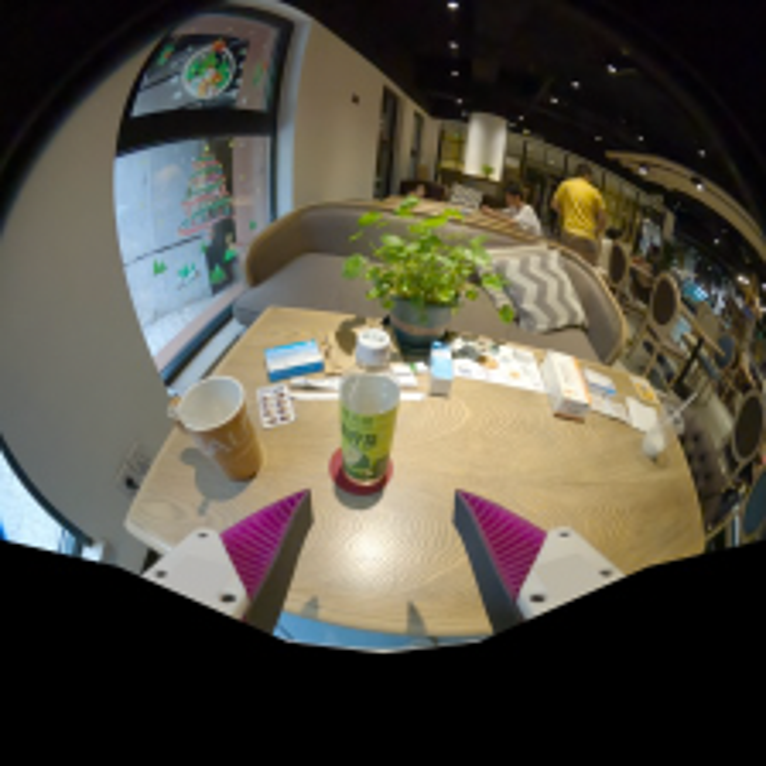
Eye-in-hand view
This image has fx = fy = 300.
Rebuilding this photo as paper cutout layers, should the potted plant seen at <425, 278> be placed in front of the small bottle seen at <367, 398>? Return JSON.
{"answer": "no"}
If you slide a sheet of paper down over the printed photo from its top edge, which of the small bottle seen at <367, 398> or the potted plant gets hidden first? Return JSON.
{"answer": "the potted plant"}
